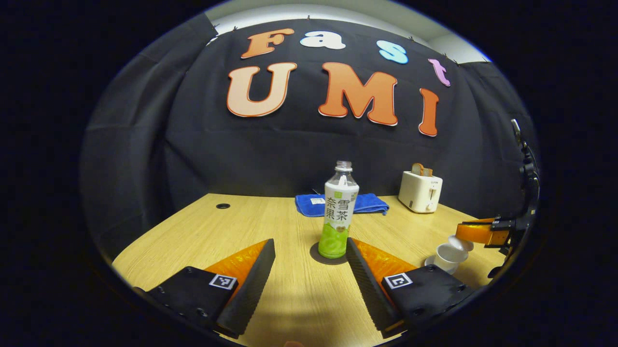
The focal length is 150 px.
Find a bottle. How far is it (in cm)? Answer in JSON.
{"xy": [339, 212], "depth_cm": 26.4}
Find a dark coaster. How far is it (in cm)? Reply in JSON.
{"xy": [315, 255], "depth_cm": 31.9}
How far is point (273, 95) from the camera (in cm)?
54.5
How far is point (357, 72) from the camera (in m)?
0.559
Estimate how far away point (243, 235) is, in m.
0.379
